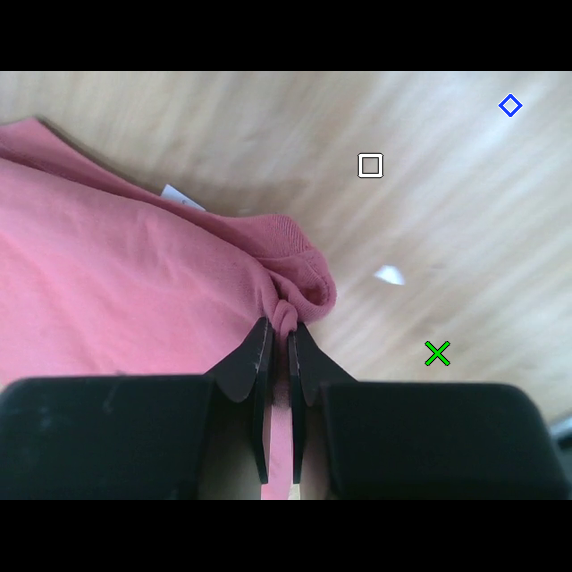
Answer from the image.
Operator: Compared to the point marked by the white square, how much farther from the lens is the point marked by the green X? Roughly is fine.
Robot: about 46 millimetres
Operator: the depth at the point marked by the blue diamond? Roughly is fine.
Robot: about 151 millimetres
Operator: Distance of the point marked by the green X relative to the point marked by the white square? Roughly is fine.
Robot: about 125 millimetres
